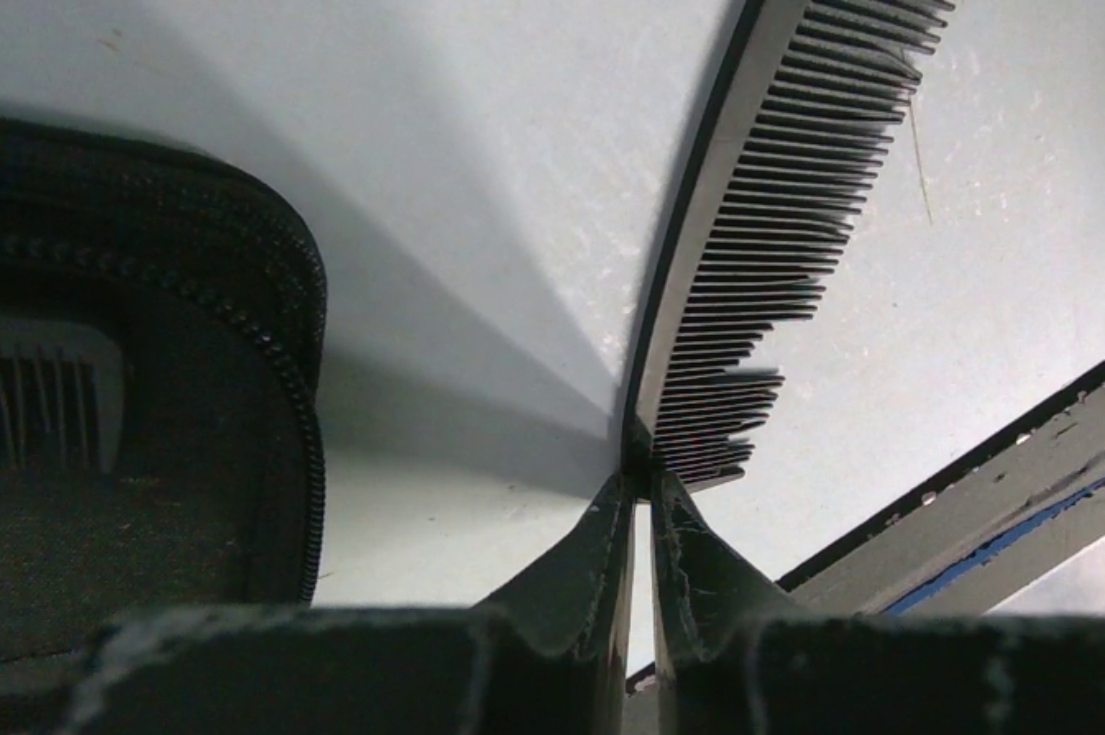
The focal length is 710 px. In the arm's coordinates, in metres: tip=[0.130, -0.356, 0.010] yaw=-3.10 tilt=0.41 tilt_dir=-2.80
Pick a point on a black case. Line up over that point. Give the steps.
Black case: at (137, 291)
Where the gripper would land: (636, 479)
Error right in the picture ≈ -0.062 m
Error up in the picture ≈ 0.073 m
Picture right, in the arm's axes = (cos(yaw), sin(yaw)) = (cos(-3.10), sin(-3.10)) = (-0.999, -0.042)
Picture up, in the arm's axes = (-sin(yaw), cos(yaw)) = (0.042, -0.999)
Move = error right × picture right + error up × picture up = -0.062 × (-0.999, -0.042) + 0.073 × (0.042, -0.999) = (0.065, -0.070) m
Goal = tip + move = (0.130, -0.356) + (0.065, -0.070) = (0.195, -0.426) m
Distance to move = √(0.065² + (-0.070)²) = 0.096 m
Already lined up (within 0.02 m)? 0.096 ≥ 0.02, so no
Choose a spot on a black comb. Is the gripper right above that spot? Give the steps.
Black comb: at (818, 81)
Where the gripper would land: (636, 479)
Error right in the picture ≈ 0.029 m
Error up in the picture ≈ 0.079 m
Picture right, in the arm's axes = (cos(yaw), sin(yaw)) = (cos(-3.10), sin(-3.10)) = (-0.999, -0.042)
Picture up, in the arm's axes = (-sin(yaw), cos(yaw)) = (0.042, -0.999)
Move = error right × picture right + error up × picture up = 0.029 × (-0.999, -0.042) + 0.079 × (0.042, -0.999) = (-0.026, -0.080) m
Goal = tip + move = (0.130, -0.356) + (-0.026, -0.080) = (0.104, -0.436) m
Distance to move = √((-0.026)² + (-0.080)²) = 0.084 m
Lined up (within 0.02 m)? 0.084 ≥ 0.02, so no
